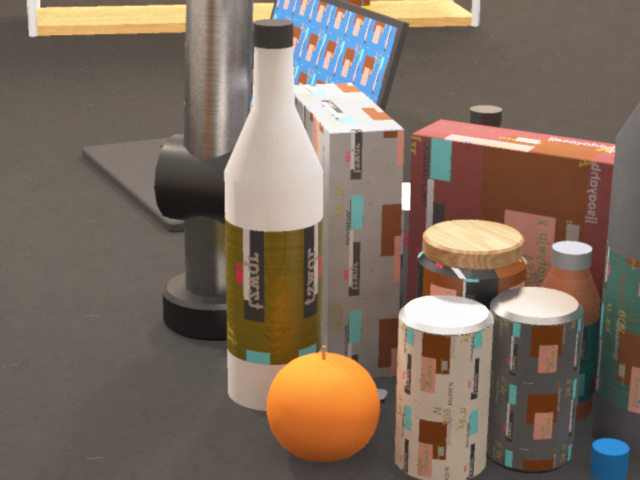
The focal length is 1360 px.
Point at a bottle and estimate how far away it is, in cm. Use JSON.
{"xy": [272, 228], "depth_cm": 102.1}
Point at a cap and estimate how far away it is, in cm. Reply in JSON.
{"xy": [609, 459], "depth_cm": 96.3}
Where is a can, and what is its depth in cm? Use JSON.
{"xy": [533, 379], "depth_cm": 95.1}
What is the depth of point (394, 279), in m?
1.104
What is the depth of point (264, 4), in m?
2.767
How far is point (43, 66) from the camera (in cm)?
227.2
